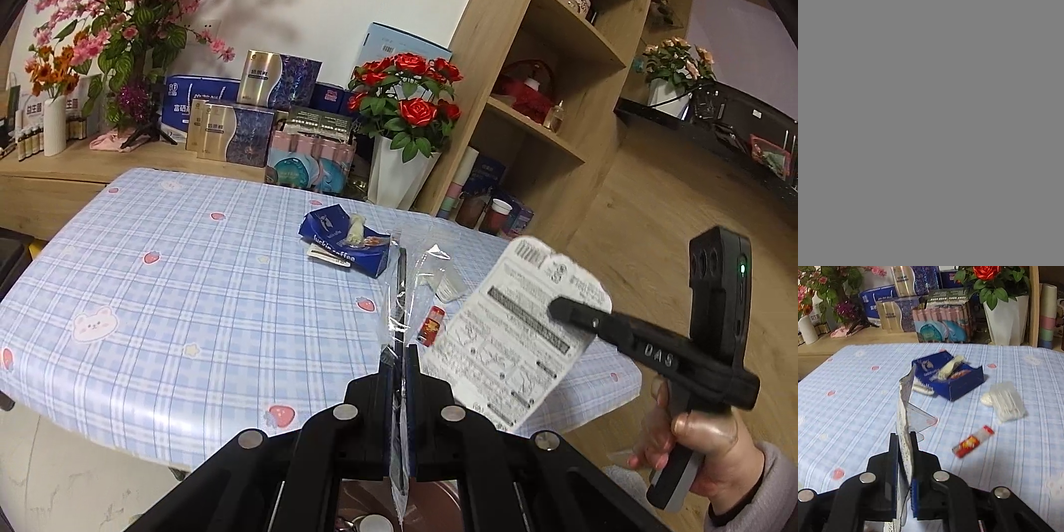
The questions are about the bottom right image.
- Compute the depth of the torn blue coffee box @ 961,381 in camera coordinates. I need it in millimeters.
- It's roughly 424 millimeters from the lens.
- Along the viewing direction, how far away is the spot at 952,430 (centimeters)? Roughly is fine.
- About 37 centimeters.
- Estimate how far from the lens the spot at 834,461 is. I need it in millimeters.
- Close to 334 millimeters.
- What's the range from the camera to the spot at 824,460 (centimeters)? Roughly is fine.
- Its depth is about 34 centimeters.
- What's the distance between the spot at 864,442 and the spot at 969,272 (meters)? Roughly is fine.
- Estimated: 0.56 meters.
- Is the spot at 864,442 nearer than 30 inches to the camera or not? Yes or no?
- yes
